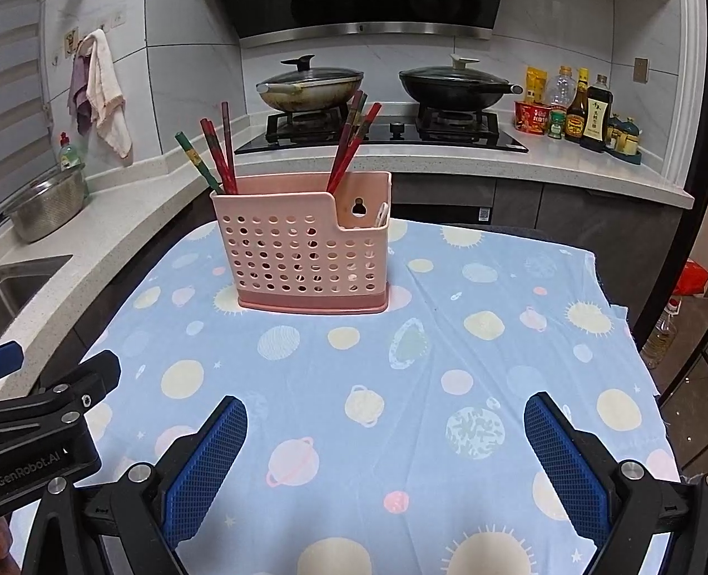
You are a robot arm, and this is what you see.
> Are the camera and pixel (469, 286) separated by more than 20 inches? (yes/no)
No.
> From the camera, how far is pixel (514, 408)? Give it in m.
0.272
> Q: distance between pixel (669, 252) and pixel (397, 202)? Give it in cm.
87.5
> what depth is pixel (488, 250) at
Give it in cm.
47.9
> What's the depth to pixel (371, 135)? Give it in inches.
33.7
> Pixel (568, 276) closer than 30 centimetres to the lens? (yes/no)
No.
